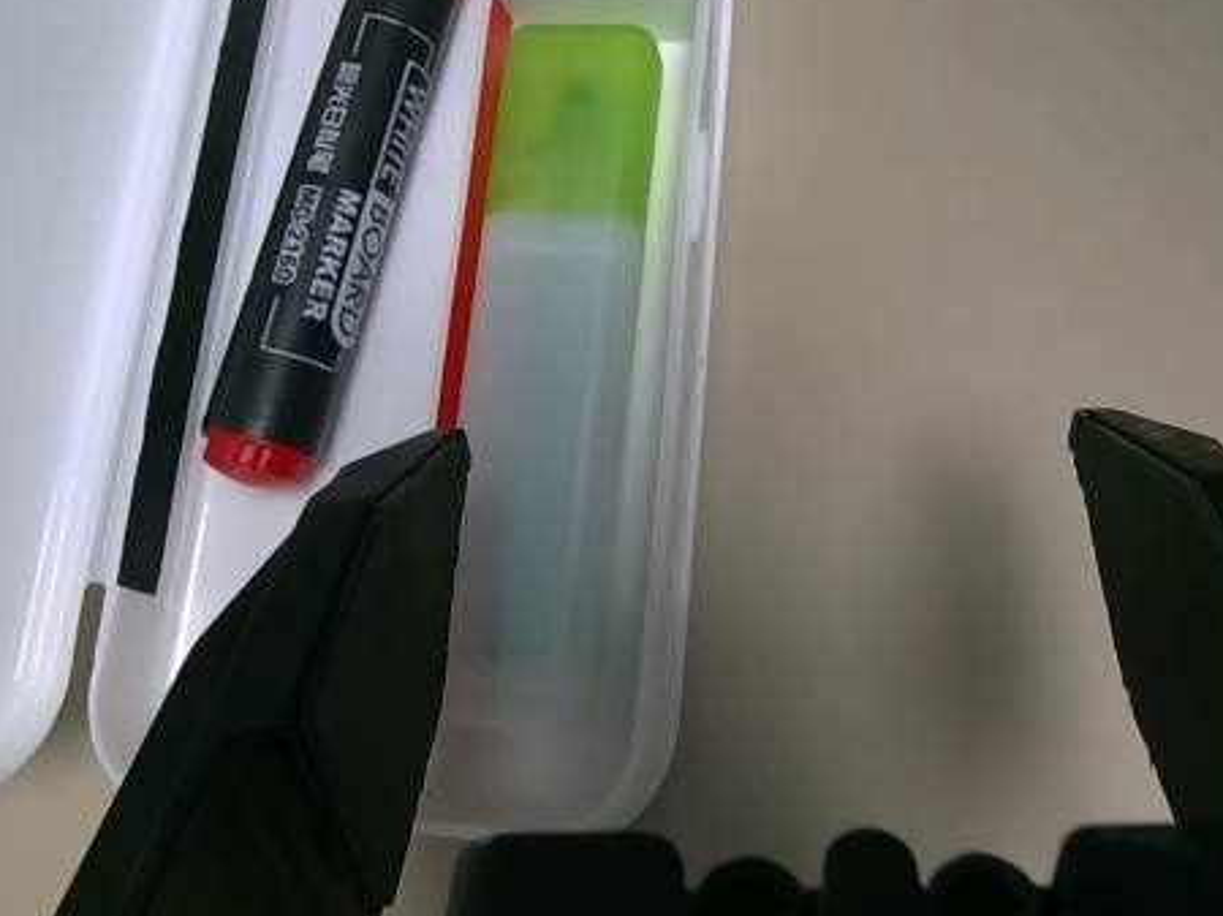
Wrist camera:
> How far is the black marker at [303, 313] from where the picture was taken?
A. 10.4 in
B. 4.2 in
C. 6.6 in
C
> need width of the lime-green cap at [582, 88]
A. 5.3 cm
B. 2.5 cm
B
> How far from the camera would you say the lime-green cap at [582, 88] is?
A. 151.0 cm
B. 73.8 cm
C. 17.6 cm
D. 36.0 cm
C
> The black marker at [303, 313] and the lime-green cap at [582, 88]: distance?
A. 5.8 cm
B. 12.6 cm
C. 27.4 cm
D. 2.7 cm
A
